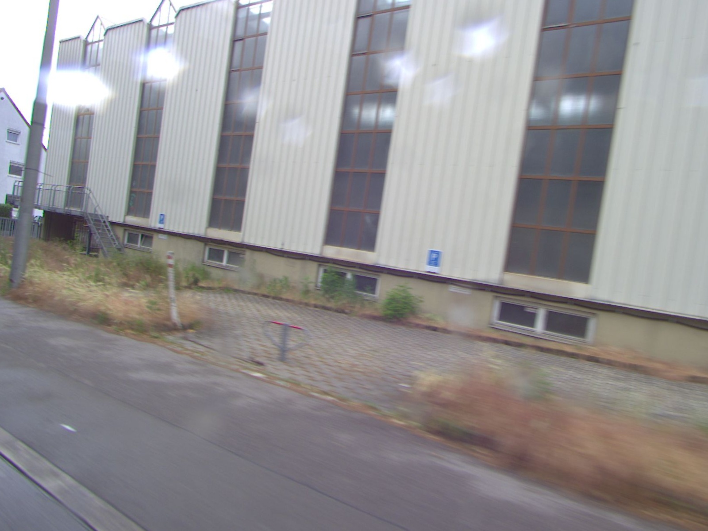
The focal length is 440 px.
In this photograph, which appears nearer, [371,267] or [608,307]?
[608,307]

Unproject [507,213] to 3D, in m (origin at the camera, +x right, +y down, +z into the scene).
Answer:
(3.86, -1.25, 10.76)

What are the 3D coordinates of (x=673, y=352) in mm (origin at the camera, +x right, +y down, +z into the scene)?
(6710, 1760, 8742)

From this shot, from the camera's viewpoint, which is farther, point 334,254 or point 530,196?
point 334,254

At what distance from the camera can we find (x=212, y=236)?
56.5ft

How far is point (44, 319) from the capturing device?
7214 millimetres

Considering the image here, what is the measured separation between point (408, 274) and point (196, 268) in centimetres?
935

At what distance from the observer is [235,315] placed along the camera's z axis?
32.0ft

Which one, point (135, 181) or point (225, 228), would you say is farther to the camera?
point (135, 181)

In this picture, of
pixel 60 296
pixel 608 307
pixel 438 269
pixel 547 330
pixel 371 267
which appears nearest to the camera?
pixel 60 296

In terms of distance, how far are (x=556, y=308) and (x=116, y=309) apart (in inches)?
361

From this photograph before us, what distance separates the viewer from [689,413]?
5553 mm

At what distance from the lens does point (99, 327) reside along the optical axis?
702cm

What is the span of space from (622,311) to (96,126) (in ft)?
79.4

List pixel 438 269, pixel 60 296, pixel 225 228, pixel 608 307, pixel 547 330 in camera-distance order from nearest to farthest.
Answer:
pixel 60 296 → pixel 608 307 → pixel 547 330 → pixel 438 269 → pixel 225 228

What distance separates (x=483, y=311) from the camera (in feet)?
36.5

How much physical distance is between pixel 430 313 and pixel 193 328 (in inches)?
255

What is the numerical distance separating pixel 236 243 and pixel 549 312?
10971 mm

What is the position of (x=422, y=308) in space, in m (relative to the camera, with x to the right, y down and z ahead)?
(1.93, 1.16, 12.05)

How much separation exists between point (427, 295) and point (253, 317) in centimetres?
482

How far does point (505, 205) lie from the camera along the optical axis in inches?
427

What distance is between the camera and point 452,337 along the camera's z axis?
33.3 feet

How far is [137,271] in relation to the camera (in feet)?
42.8
